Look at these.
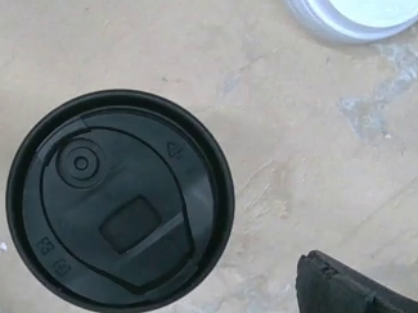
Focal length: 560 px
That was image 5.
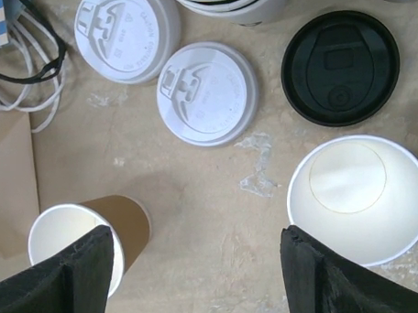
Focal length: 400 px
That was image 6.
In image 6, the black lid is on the right.
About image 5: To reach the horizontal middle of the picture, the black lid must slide right.
